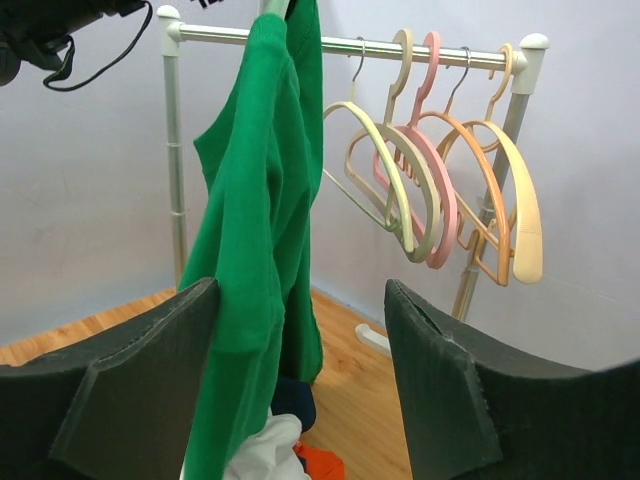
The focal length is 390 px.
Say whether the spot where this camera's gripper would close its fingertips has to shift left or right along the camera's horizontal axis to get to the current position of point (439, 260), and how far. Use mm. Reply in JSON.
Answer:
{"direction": "right", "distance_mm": 119}

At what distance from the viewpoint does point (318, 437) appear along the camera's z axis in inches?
22.92

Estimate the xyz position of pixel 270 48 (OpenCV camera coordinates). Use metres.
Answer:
(-0.021, -0.084, 0.171)

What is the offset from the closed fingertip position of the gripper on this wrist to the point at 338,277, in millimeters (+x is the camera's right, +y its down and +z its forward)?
(58, 77, 800)

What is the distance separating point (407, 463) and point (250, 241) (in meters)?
0.544

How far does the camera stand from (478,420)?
0.065 meters

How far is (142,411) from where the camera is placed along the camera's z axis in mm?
85

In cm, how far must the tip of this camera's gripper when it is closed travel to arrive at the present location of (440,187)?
26.2

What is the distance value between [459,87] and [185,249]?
55.4 centimetres

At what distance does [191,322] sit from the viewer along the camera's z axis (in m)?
0.117

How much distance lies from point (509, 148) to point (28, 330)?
883 mm

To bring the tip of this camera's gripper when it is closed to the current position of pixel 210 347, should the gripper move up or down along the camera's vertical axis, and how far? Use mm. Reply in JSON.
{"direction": "down", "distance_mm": 21}

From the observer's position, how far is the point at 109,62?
0.694 m

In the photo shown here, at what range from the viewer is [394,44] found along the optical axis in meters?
0.476

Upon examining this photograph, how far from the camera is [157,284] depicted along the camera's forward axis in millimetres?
936

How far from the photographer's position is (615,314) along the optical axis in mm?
589

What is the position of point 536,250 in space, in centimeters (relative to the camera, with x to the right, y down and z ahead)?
(19.3, 1.1, 33.9)

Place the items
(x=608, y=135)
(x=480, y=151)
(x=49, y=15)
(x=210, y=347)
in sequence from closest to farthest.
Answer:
(x=210, y=347)
(x=49, y=15)
(x=480, y=151)
(x=608, y=135)

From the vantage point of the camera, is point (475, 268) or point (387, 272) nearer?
point (475, 268)

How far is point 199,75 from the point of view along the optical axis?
0.835 m

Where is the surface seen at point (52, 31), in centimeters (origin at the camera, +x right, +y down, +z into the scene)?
(-16.5, -12.9, 24.0)

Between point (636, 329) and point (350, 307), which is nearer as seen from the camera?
point (636, 329)

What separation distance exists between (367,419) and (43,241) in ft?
2.178

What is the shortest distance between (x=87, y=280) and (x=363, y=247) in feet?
1.944

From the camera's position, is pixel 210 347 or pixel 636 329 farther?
pixel 636 329

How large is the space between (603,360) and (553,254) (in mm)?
184

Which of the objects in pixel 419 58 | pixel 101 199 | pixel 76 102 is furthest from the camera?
pixel 101 199
